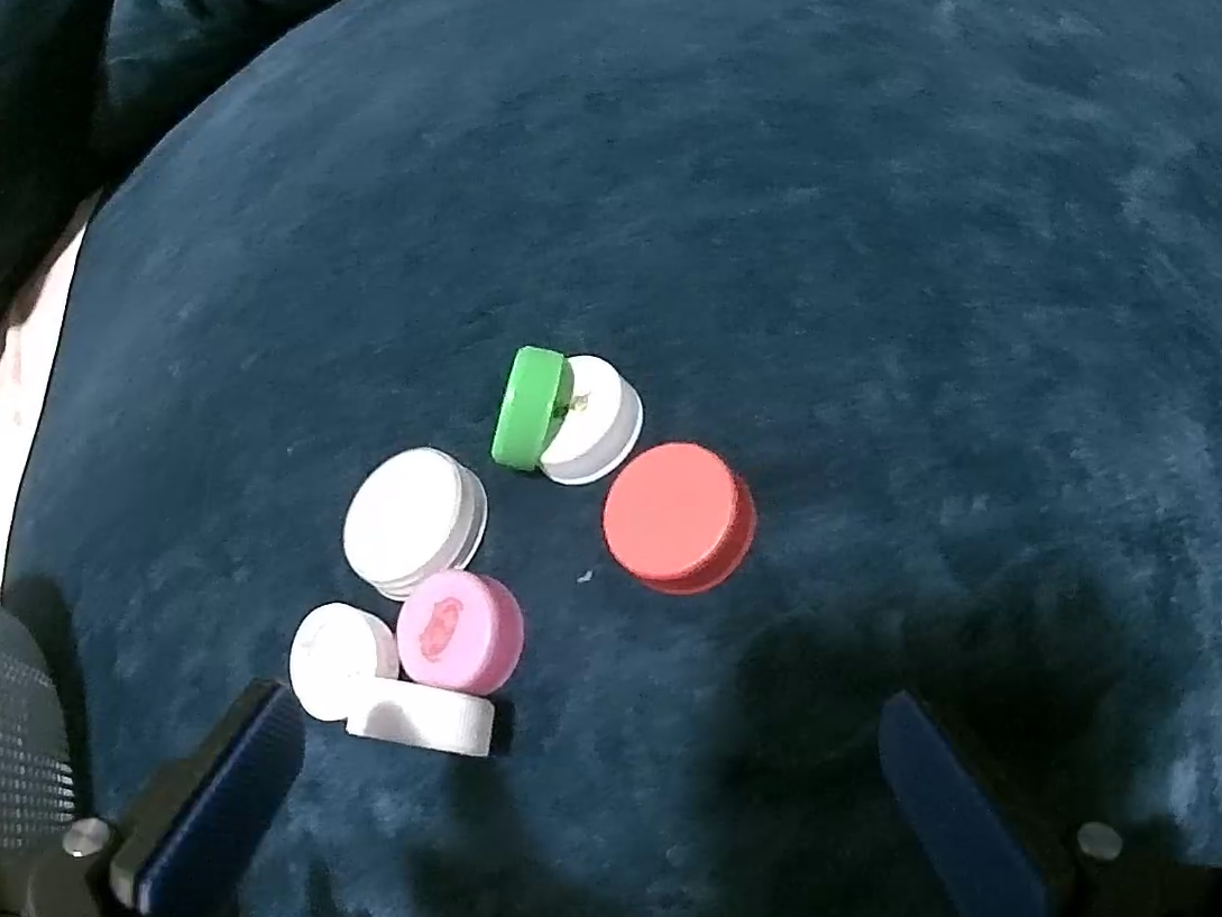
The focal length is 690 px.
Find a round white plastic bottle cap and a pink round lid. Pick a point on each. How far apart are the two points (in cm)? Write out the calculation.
Round white plastic bottle cap: pixel (602, 424), depth ≈ 15.2 cm
Pink round lid: pixel (458, 627), depth ≈ 15.3 cm
Gap in the image plane ≈ 5.6 cm
Depth gap = 15.3 - 15.2 = 0.1 cm
Straight-line distance = √(gap in the image plane² + depth gap²) = √(5.6² + 0.1²) = 5.6 cm
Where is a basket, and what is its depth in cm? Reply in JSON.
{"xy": [9, 672], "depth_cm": 19.3}
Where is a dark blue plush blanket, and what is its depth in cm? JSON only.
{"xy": [1013, 171], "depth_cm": 14.5}
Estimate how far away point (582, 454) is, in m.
0.15
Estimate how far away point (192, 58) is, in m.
0.34
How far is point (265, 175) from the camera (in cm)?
27.1
